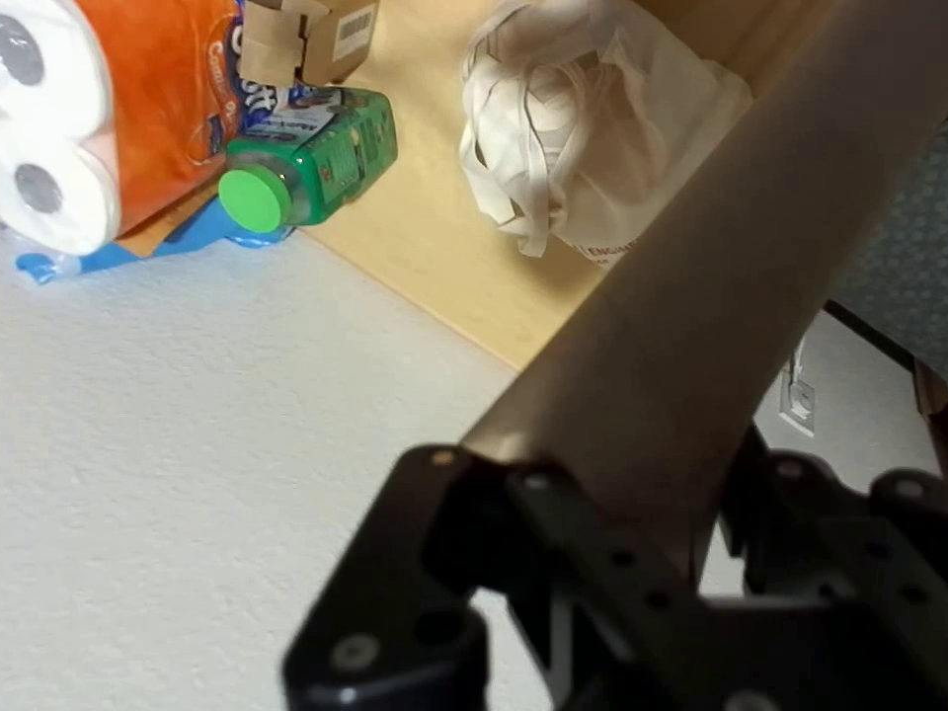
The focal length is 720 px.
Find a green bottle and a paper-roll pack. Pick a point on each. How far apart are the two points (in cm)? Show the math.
Green bottle: at (313, 154), depth ≈ 63.5 cm
Paper-roll pack: at (94, 131), depth ≈ 49.7 cm
Offset in the image plane ≈ 10.4 cm
Depth offset = 63.5 − 49.7 = 13.8 cm
Total distance = √(offset in the image plane² + depth offset²) = √(10.4² + 13.8²) = 17.3 cm
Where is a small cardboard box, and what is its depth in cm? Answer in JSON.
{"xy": [305, 36], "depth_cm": 60.6}
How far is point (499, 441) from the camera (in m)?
0.130
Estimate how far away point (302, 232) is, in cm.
89.9
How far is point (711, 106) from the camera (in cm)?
57.2
